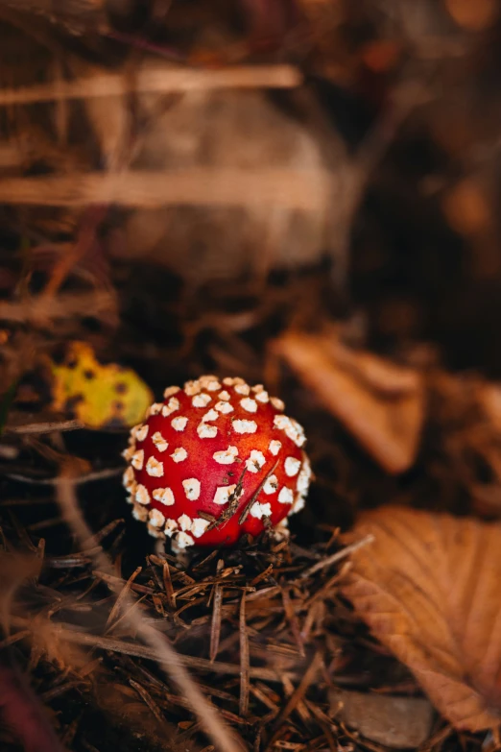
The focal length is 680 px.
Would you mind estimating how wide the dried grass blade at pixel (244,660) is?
0.2 centimeters
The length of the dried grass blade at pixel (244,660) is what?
2.7 centimeters
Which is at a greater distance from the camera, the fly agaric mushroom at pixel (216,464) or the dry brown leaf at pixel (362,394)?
the dry brown leaf
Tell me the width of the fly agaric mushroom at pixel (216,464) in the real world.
4.0 centimeters
